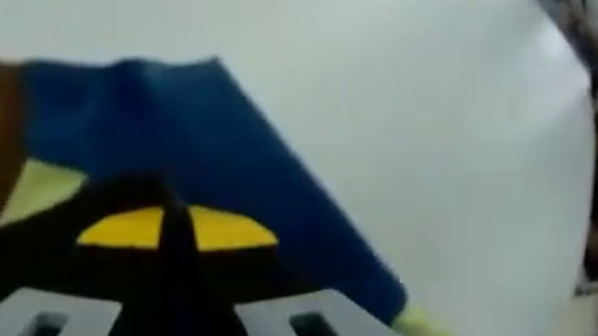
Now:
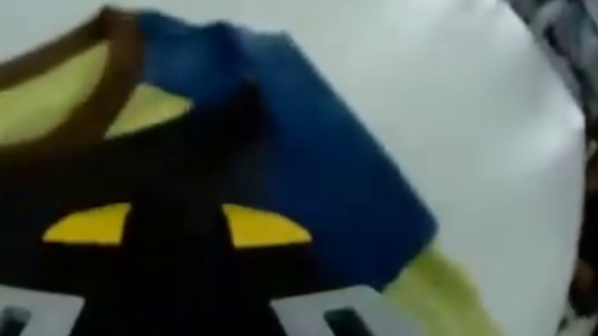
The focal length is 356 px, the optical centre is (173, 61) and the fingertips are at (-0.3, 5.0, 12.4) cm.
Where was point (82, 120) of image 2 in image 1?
out of view
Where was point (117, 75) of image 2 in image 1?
[2, 152]
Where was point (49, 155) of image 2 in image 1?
out of view
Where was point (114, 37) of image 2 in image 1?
out of view
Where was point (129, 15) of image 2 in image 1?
[14, 71]
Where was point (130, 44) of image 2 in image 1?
[15, 110]
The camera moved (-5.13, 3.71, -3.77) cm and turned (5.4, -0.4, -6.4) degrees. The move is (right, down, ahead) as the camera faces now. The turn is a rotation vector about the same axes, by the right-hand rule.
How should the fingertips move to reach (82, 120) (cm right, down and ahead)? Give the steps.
In image 1: out of view, so can't triangulate
Depth by eye ≈ 15.6 cm
Right of the camera ≈ -4.1 cm
Down from the camera ≈ 2.7 cm
From the fingertips = (right, down, depth) - fingertips = (-4.1, 2.7, 15.6) - (-0.3, 5.0, 12.4) = (-3.8, -2.3, 3.2) cm
Is that point where the fingertips would close? no
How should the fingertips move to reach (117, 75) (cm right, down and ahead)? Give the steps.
In image 1: (2, 152)
Lens distortion: too large to triangulate
Depth by eye ≈ 17.4 cm
Right of the camera = (x - centre x) · depth / focal length = (117 - 173) · 17.4 / 356 = -2.7 cm
Down from the camera = (y - centre y) · depth / focal length = (75 - 61) · 17.4 / 356 = 0.7 cm
From the fingertips = (right, down, depth) - fingertips = (-2.7, 0.7, 17.4) - (-0.3, 5.0, 12.4) = (-2.4, -4.3, 5.0) cm
Is that point where the fingertips would close? no
